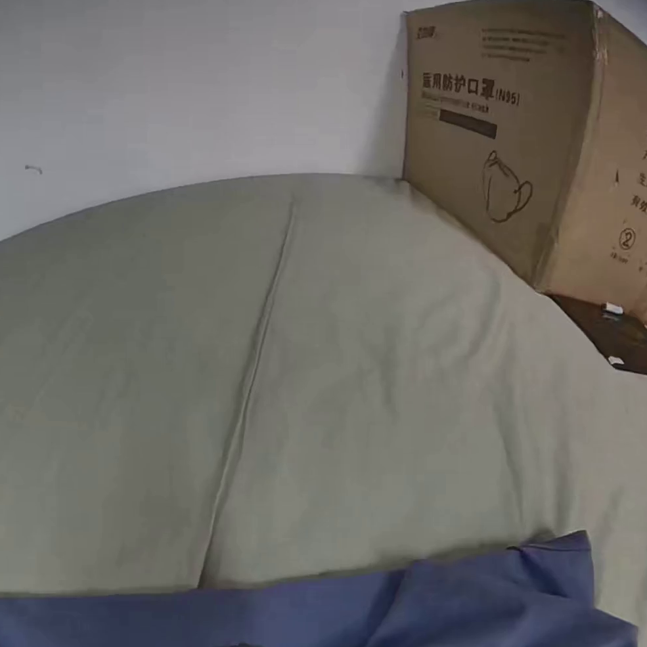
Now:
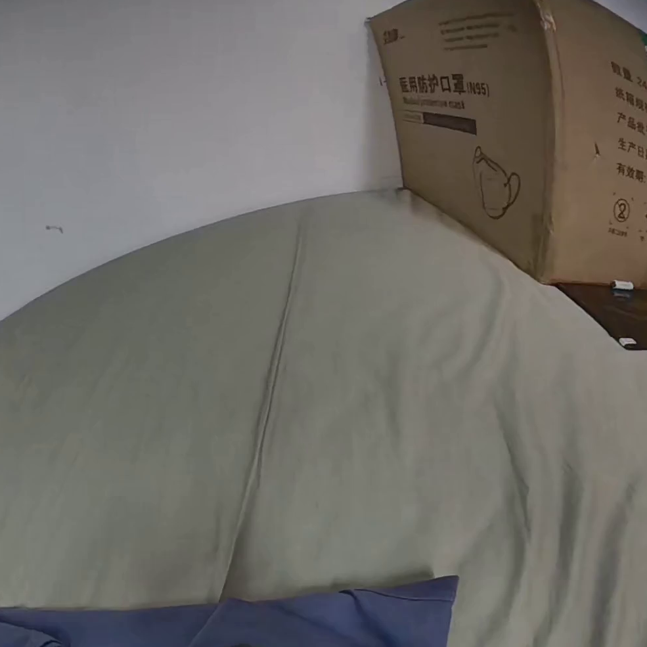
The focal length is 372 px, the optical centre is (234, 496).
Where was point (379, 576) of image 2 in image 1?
[372, 564]
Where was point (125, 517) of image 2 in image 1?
[80, 477]
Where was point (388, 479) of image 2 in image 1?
[382, 459]
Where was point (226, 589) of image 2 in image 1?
[204, 574]
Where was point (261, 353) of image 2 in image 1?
[246, 313]
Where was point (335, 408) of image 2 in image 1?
[327, 379]
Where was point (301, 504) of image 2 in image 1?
[287, 477]
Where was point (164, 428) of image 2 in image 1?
[132, 381]
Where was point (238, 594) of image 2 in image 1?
[212, 577]
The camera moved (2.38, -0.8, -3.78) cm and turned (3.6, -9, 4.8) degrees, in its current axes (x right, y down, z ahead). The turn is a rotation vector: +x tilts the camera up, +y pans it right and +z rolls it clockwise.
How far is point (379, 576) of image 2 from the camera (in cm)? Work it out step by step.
Match in image 1: (372, 564)
Lens distortion: too large to triangulate
Depth by eye: about 23.7 cm
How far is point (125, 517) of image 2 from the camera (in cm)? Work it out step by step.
Match in image 1: (80, 477)
Lens distortion: too large to triangulate
Depth by eye: about 33.1 cm
